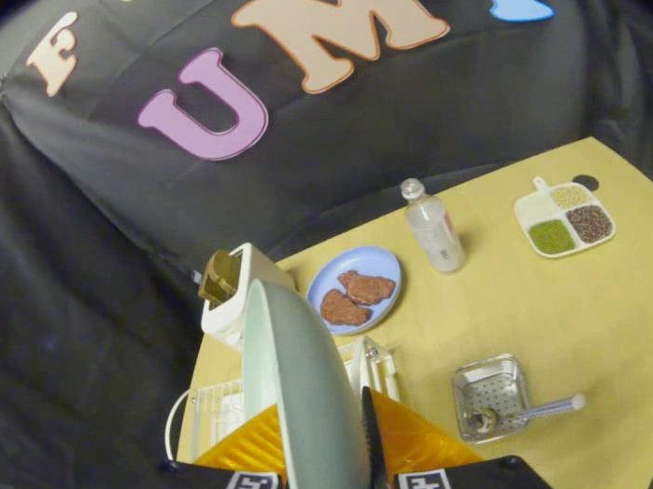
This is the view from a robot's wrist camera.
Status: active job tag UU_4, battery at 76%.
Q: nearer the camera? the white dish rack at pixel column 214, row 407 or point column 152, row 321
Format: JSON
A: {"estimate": "white dish rack at pixel column 214, row 407"}
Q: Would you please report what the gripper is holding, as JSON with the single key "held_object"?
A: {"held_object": "pale green plate"}
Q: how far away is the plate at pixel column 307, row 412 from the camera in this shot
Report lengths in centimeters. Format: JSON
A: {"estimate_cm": 7.8}
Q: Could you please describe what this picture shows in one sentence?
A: A gripper with orange fingers holds a pale green dish above a yellow table with a toaster, a blue plate of brown meat-like pieces, a bottle, a divided tray and a metal basket, with large letters on a black curtain behind.
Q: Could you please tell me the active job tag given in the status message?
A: The active job tag is UU_4.
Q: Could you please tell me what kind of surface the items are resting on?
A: The items are on a yellow tabletop.
